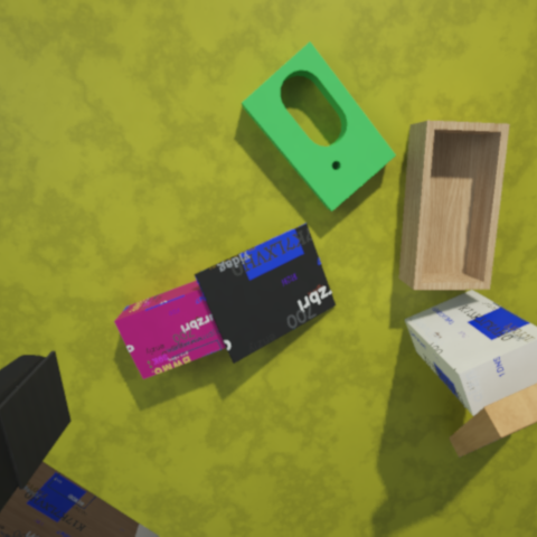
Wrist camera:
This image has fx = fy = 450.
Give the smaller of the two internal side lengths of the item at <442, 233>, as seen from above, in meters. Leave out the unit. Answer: 0.060
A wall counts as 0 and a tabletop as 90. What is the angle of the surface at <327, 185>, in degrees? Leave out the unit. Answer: 90
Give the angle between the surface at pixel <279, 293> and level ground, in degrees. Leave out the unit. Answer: 23
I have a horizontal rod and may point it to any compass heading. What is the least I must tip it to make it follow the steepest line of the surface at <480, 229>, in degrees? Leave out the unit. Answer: 90
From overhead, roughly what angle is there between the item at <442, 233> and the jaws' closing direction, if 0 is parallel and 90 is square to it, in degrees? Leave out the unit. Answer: 90
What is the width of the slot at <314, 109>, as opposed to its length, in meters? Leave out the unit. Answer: 0.037
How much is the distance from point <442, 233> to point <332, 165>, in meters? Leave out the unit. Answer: 0.127
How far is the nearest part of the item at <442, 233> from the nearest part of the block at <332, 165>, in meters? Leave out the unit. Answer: 0.019
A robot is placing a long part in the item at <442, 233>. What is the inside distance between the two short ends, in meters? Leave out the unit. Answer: 0.133
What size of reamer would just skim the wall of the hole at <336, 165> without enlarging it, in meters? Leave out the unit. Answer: 0.008
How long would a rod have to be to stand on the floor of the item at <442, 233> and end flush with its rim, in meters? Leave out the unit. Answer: 0.036
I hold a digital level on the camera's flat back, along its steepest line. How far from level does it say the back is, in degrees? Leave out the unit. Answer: 13
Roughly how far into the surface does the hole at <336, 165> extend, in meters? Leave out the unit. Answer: 0.014
